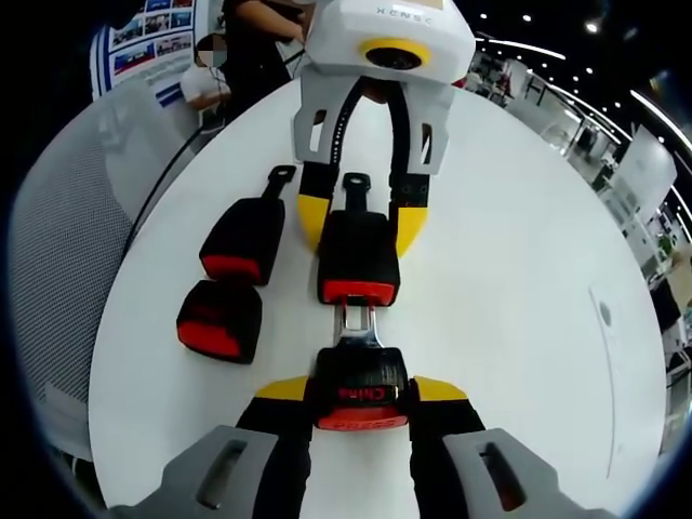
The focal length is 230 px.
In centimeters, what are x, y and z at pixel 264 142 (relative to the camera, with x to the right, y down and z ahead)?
(-13.4, -18.9, 28.7)

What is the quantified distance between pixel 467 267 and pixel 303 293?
143mm

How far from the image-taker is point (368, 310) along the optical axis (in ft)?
0.50

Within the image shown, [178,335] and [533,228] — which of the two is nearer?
[178,335]

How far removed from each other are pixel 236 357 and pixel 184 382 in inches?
2.21

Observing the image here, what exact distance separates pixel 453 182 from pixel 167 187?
1.290ft

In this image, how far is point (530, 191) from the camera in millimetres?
304

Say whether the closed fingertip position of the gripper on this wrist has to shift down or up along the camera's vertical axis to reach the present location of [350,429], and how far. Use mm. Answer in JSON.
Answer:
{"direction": "down", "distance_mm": 22}

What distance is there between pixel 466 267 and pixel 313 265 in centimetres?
13.3

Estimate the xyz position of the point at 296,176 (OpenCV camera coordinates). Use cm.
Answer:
(-6.3, -10.2, 23.6)

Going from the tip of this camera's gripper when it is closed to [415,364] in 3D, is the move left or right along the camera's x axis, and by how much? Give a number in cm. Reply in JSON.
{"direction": "right", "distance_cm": 3.7}

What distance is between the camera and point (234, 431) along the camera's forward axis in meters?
0.05

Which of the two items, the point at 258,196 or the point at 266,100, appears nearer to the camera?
the point at 258,196

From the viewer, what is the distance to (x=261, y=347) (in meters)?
0.14

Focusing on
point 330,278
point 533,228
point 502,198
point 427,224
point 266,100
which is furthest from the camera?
point 266,100

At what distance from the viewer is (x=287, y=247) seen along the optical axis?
0.18 m

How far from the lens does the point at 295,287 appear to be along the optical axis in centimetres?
16.3

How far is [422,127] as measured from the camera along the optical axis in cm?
12.7

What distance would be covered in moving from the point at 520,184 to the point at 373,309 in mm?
374

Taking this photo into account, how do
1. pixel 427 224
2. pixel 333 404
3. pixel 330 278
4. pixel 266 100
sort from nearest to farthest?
1. pixel 333 404
2. pixel 330 278
3. pixel 427 224
4. pixel 266 100

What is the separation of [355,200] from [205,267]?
0.14m

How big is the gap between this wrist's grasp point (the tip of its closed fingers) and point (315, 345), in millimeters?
35

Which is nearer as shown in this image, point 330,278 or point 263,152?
point 330,278

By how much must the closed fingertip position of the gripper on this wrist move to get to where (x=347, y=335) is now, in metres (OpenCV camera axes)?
(-0.008, -0.020, 0.011)

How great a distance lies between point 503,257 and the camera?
20.2 centimetres

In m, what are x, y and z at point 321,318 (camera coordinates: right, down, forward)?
(-0.022, 0.034, 0.152)

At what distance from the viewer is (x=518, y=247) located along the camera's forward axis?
216 mm
